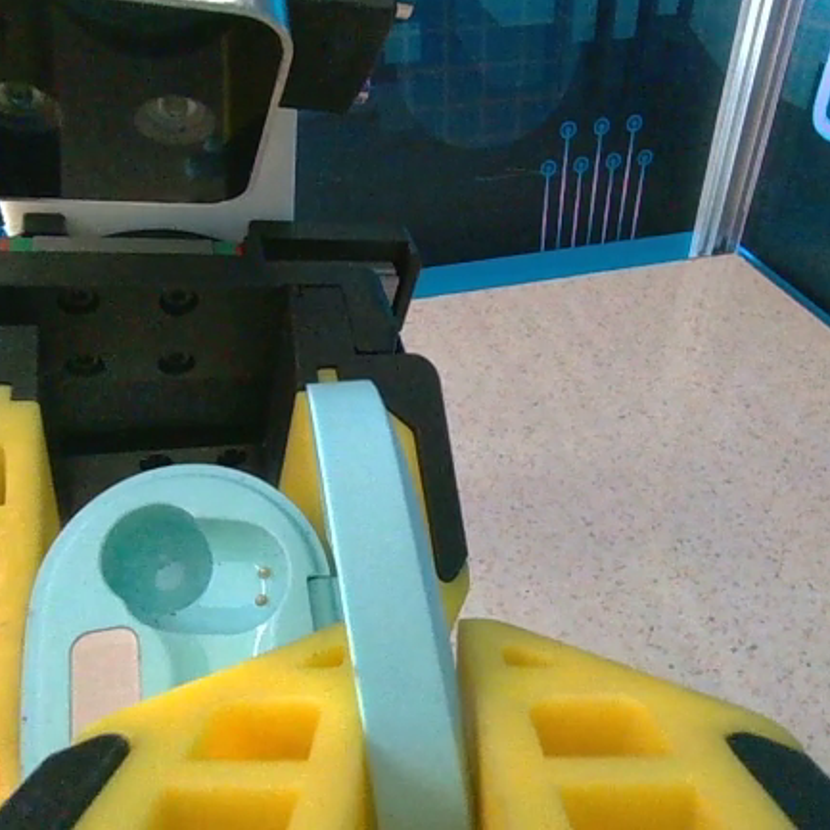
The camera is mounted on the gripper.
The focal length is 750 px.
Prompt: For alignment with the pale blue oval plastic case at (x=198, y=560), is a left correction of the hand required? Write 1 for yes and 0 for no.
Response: 1

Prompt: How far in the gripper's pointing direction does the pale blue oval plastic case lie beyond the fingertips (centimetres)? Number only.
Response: 1.7

